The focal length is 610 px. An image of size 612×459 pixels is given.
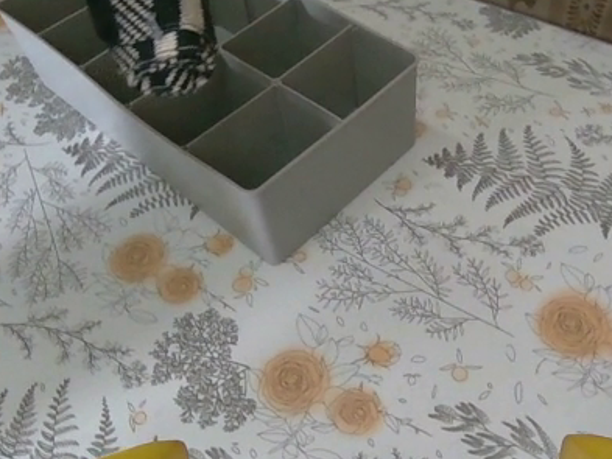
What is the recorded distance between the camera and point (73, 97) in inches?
19.83

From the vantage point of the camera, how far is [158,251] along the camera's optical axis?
17.13 inches

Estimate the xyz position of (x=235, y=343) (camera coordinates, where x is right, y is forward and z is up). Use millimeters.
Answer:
(-43, 383, -71)

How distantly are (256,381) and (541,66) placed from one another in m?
0.349

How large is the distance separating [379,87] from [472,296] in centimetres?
16.8

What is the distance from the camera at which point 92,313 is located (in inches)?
16.20

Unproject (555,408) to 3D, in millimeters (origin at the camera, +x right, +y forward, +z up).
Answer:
(141, 329, -101)

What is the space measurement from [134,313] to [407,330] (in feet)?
0.581

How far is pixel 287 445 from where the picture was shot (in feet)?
1.117

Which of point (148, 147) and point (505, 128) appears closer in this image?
point (148, 147)

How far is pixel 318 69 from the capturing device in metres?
0.425

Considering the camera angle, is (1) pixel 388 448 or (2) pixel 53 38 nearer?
(1) pixel 388 448

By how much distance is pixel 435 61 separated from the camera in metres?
0.519

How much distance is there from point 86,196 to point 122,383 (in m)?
0.162

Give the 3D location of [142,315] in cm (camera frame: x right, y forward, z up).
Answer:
(-10.5, 40.6, -5.6)

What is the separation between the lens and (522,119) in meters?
0.465

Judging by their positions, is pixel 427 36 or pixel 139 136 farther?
pixel 427 36

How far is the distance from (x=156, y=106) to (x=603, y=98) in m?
0.342

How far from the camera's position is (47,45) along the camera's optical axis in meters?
0.452

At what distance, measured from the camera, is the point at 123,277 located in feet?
1.395

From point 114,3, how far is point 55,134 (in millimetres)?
269

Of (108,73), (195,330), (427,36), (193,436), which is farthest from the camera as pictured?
(427,36)

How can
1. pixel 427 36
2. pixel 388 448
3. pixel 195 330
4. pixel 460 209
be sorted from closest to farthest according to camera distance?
pixel 388 448, pixel 195 330, pixel 460 209, pixel 427 36
